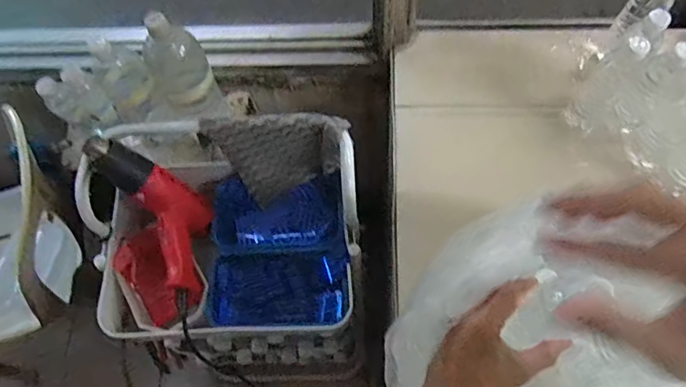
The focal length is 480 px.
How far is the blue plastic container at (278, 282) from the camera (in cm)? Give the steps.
Edges: (208, 292), (349, 286)
Actual size: about 22.8 cm
Size in pixels = sqrt((349 - 208)^2 + (292 - 286)^2) = 141 px
Distance from the camera = focal length * actual size / size in pixels = 480 * 22.8 / 141 = 77.6 cm
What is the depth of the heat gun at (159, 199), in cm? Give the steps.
Edges: (91, 137), (190, 296)
Actual size: about 30.0 cm
Size in pixels = sqrt((190 - 91)^2 + (296 - 137)^2) = 187 px
Distance from the camera = focal length * actual size / size in pixels = 480 * 30.0 / 187 = 77.0 cm
